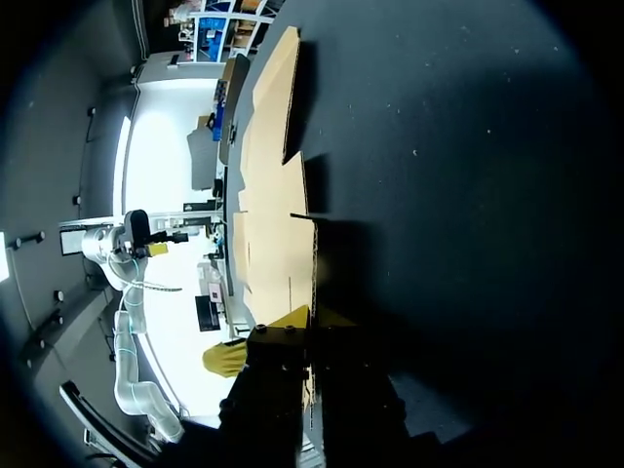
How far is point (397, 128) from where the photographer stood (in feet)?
0.21

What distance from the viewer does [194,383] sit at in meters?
2.67

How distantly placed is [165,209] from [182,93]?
204.0 cm

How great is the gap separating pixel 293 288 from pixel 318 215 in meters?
0.06

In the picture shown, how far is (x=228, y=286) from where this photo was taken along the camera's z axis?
141.3cm

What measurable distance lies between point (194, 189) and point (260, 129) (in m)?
3.13

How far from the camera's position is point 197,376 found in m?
2.72

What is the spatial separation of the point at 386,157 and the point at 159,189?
356.1 centimetres

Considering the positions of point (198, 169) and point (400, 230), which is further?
point (198, 169)

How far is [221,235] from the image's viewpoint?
1545mm

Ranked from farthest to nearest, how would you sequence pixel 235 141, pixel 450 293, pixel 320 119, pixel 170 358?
pixel 170 358, pixel 235 141, pixel 320 119, pixel 450 293

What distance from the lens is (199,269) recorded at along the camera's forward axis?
297.6 centimetres

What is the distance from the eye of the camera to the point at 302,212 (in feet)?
0.43

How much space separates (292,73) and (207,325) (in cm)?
356.0

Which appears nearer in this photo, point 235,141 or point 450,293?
point 450,293

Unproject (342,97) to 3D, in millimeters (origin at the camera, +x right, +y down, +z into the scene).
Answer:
(15, -73, 91)

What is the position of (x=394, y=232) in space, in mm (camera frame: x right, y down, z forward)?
(29, -1, 71)

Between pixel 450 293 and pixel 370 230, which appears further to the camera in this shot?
pixel 370 230

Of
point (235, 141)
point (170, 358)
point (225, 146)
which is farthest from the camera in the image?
point (170, 358)

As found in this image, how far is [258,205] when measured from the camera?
0.23m

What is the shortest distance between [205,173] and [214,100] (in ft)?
3.96

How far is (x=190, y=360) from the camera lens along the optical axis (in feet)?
8.88

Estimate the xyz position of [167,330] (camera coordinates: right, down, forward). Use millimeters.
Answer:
(-2510, 1631, 2562)
